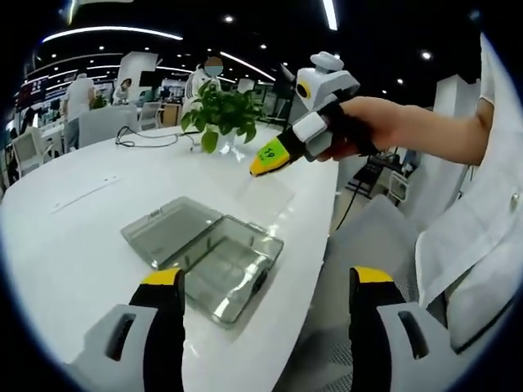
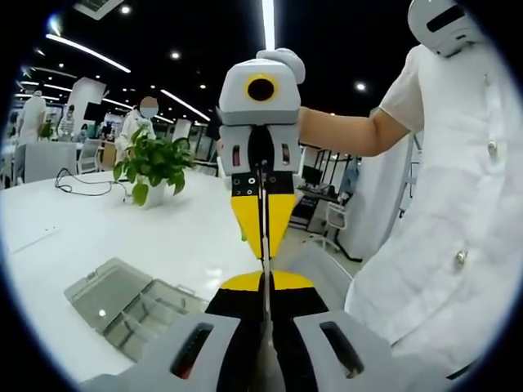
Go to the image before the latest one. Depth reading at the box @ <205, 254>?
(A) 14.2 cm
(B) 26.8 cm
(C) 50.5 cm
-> (B) 26.8 cm
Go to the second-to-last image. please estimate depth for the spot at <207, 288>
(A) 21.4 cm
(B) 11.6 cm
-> (A) 21.4 cm
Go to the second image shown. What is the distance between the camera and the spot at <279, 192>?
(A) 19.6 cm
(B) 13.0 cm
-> (B) 13.0 cm
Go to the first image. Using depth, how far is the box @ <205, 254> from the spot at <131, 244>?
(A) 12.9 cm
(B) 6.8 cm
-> (A) 12.9 cm
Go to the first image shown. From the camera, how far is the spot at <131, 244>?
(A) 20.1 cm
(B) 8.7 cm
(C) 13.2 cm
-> (A) 20.1 cm
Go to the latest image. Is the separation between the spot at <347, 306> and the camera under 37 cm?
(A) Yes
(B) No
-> (A) Yes
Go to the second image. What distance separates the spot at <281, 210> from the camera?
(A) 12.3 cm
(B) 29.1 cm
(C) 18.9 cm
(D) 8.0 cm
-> (A) 12.3 cm
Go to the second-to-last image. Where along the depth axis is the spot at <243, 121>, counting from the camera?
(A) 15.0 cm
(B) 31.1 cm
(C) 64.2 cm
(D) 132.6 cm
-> (C) 64.2 cm
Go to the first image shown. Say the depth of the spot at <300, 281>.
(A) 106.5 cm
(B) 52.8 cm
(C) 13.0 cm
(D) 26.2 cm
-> (D) 26.2 cm
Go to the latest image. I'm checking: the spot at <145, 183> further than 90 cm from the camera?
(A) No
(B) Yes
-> (A) No
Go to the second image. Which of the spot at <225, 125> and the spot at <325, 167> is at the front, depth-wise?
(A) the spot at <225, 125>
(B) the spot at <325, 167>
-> (A) the spot at <225, 125>
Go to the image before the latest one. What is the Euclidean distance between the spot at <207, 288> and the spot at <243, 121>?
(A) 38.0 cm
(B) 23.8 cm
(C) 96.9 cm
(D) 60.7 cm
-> (D) 60.7 cm
